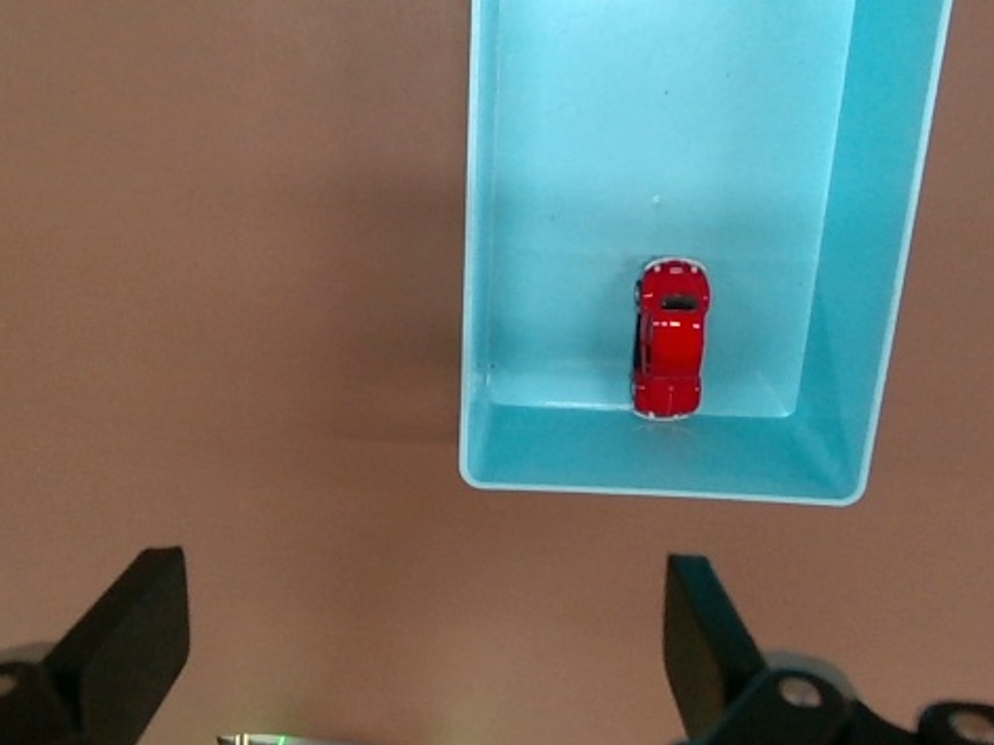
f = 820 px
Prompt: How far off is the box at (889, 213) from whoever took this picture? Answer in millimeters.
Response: It's 448 mm away.

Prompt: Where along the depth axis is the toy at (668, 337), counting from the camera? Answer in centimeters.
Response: Roughly 51.8 cm.

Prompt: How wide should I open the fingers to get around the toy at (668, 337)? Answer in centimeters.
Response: I'd say 4.2 cm.

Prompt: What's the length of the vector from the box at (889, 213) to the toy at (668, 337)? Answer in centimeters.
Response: About 14.8 cm, straight-line.

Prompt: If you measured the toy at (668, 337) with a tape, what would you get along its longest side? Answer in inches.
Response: I'd say 4.2 in.

